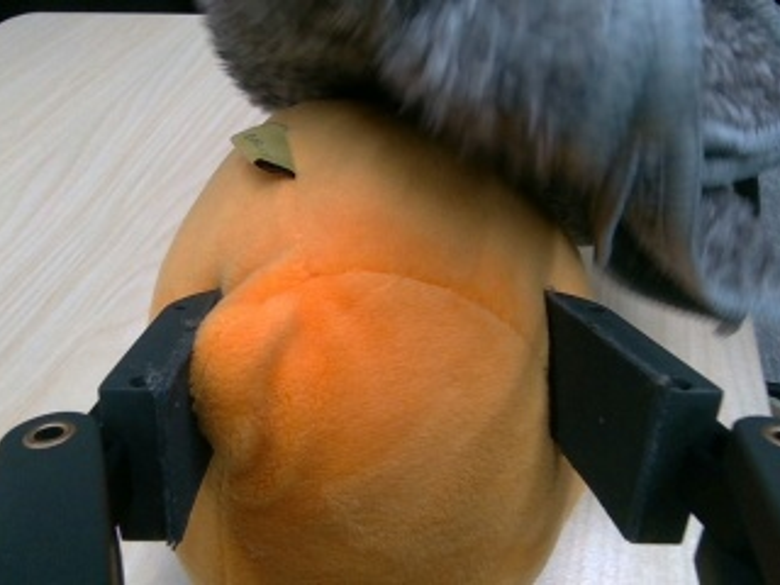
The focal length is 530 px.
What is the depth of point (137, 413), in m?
0.067
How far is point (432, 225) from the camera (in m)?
0.085
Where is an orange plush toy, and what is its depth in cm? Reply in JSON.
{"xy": [388, 478], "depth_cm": 7.5}
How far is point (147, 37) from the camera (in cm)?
44.4
